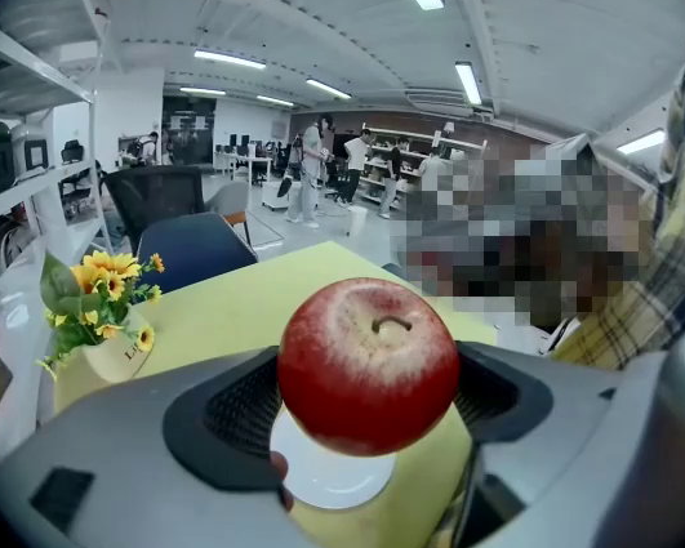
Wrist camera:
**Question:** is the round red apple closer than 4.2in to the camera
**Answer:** Yep

